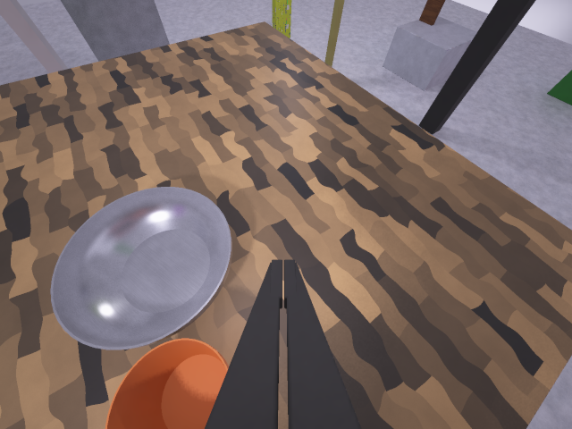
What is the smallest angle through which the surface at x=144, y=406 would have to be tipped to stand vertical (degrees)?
13

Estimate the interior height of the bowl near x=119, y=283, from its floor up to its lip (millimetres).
56

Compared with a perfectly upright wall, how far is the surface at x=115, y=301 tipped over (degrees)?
58

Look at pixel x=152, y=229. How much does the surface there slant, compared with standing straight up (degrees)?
59

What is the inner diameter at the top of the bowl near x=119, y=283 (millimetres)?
198

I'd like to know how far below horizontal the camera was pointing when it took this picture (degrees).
59

